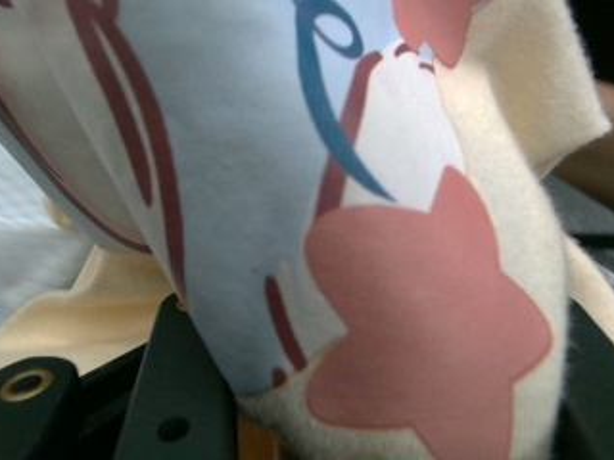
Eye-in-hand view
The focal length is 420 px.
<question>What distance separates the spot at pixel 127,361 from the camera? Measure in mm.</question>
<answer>about 75 millimetres</answer>
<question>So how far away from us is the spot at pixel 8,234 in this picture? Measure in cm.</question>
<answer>about 17.5 centimetres</answer>
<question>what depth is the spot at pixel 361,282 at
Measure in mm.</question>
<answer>about 55 millimetres</answer>
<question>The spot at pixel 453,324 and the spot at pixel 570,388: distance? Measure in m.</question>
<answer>about 0.024 metres</answer>
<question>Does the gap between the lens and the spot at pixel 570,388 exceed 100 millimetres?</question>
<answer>nope</answer>
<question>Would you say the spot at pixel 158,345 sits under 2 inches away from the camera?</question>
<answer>nope</answer>
